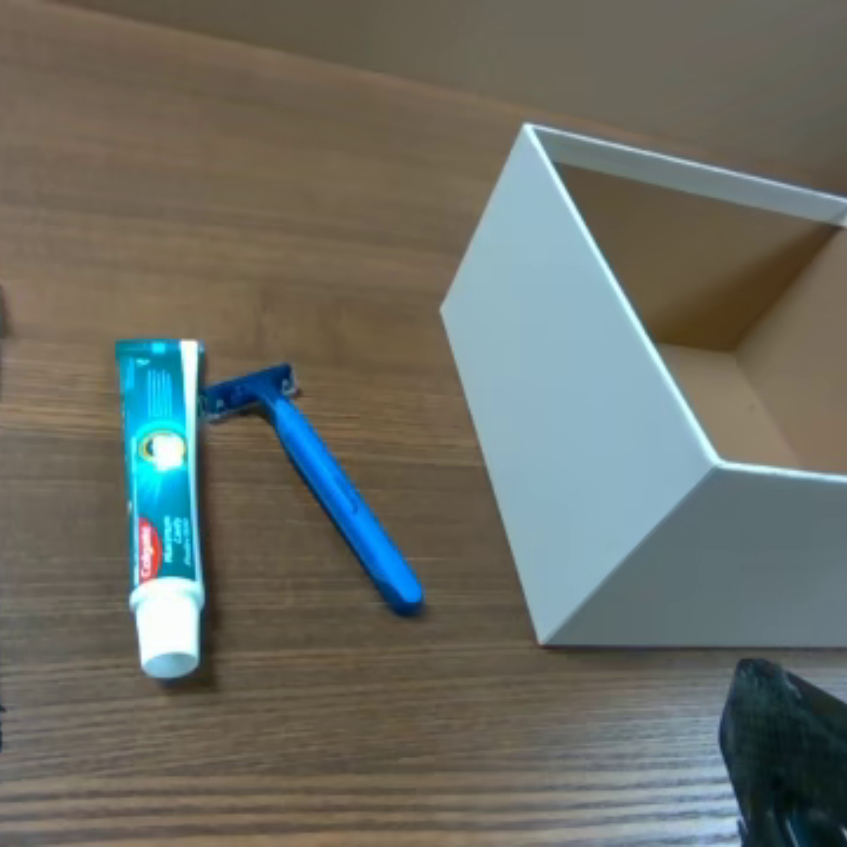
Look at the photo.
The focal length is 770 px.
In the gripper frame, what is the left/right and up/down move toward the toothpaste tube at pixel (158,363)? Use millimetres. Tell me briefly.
The gripper should go 77 mm left and 34 mm down.
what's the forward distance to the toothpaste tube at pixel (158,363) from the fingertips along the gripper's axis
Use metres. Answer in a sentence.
The toothpaste tube at pixel (158,363) lies ahead of the gripper tips, along the gripper axis, by 0.199 m.
